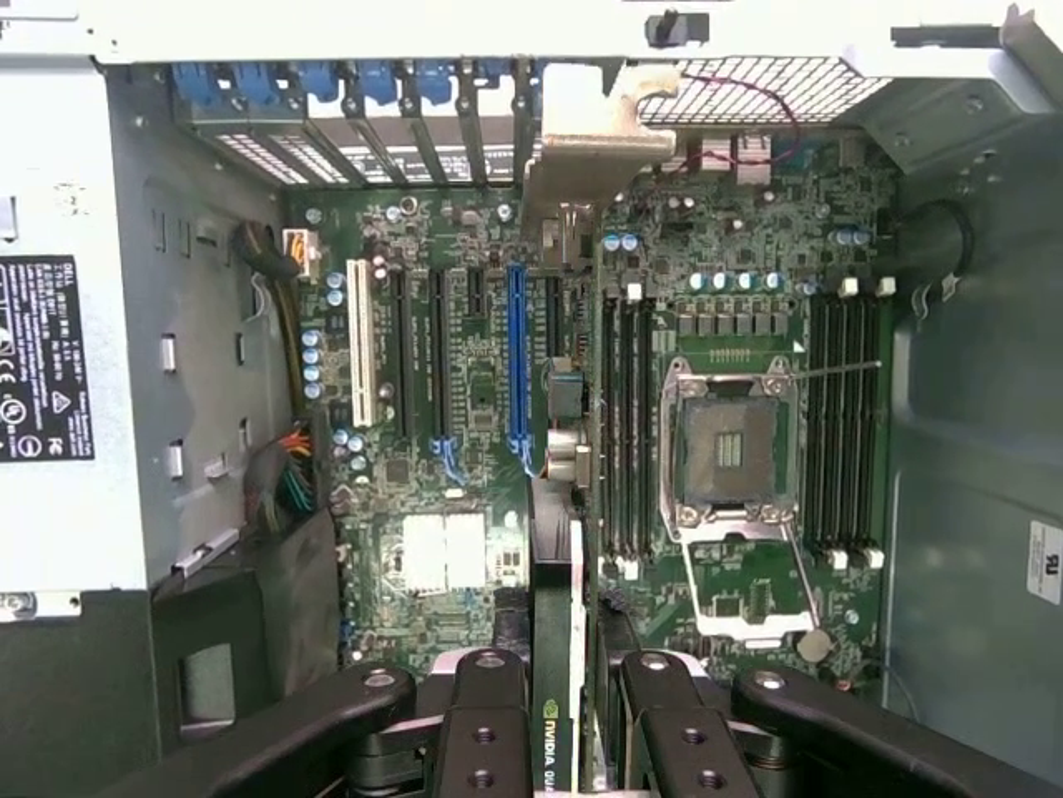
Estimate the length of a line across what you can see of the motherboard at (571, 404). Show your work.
Physical size ≈ 31.5 cm
Endpoints: (310, 401), (886, 409)
Size in the image = √((886 − 310)² + (409 − 401)²) = 576 px
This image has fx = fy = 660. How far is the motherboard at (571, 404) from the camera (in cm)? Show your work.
Depth = focal length × physical size / size in the image = 660 × 31.5 / 576 = 36.1 cm
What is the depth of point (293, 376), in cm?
34.7
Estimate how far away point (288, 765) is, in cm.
8.1
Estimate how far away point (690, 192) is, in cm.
34.4
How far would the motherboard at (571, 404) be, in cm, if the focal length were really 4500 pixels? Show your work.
Depth = focal length × physical size / size in the image = 4500 × 31.5 / 576 = 246.1 cm
